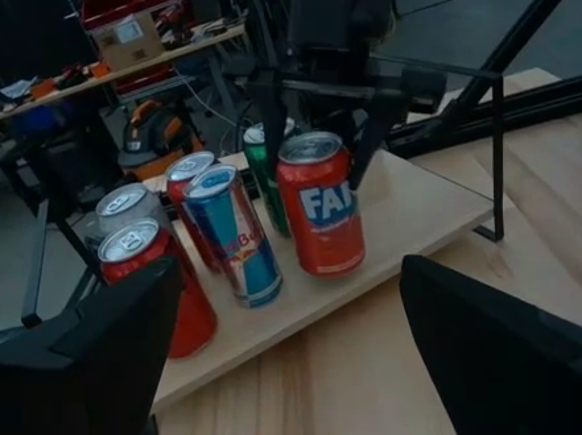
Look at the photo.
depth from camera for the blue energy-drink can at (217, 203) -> 359mm
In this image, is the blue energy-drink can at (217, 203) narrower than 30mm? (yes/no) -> no
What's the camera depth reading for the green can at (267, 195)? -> 461mm
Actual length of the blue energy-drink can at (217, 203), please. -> 138mm
